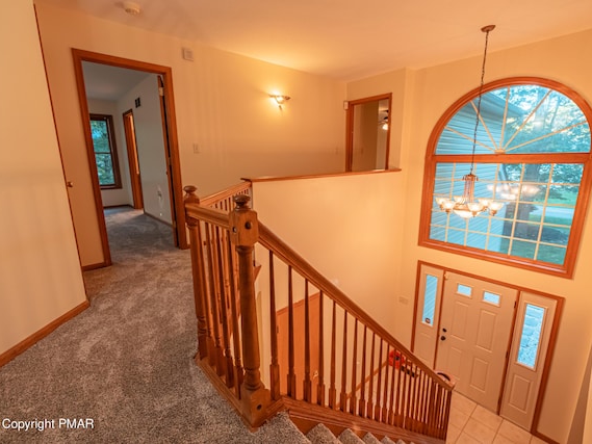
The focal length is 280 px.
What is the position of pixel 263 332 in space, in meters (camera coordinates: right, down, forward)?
(-0.37, 1.26, 3.24)

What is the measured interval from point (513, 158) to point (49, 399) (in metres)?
5.37

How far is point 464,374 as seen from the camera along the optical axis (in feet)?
16.1

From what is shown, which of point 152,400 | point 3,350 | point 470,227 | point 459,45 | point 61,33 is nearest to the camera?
point 152,400

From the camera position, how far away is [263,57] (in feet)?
13.2

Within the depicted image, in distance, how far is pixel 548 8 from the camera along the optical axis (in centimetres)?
282

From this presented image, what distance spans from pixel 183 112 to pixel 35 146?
176cm

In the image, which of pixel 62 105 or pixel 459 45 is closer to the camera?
pixel 62 105

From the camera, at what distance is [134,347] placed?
1754mm

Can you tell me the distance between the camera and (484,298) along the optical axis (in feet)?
14.9

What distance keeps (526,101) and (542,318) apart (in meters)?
3.04

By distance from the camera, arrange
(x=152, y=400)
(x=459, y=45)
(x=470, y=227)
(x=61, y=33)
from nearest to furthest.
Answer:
(x=152, y=400), (x=61, y=33), (x=459, y=45), (x=470, y=227)

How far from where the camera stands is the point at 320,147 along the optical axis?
17.1 feet

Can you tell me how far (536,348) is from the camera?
4.15m

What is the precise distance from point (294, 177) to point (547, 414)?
4912 millimetres

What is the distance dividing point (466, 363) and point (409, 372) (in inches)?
124

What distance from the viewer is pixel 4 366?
1.58 meters

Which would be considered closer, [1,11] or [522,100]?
[1,11]

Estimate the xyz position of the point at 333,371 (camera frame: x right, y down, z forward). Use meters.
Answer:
(0.19, 0.77, 1.46)

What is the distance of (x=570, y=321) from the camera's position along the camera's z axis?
148 inches

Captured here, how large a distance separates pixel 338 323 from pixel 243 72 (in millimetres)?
4088

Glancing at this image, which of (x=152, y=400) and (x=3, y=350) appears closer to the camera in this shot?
(x=152, y=400)

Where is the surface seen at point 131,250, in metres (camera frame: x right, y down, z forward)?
(-2.11, 0.36, 3.60)
